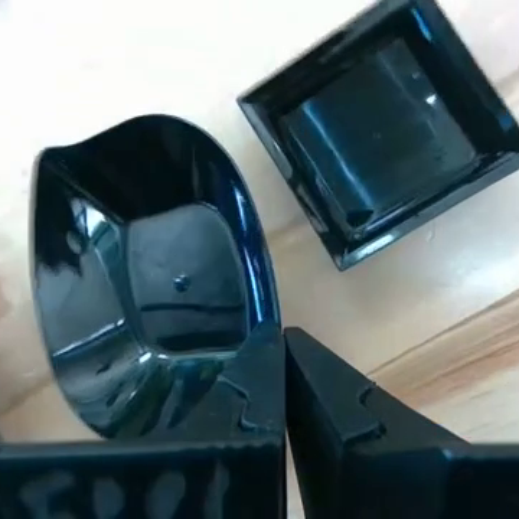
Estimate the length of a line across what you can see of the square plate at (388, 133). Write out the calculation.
Real size: about 6.1 cm
Edge pixels: (287, 183), (480, 66)
Size in pixels = sqrt((480 - 287)^2 + (183 - 66)^2) = 226 px
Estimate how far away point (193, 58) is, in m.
0.163
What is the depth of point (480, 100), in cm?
12.8
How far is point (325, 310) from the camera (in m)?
0.155
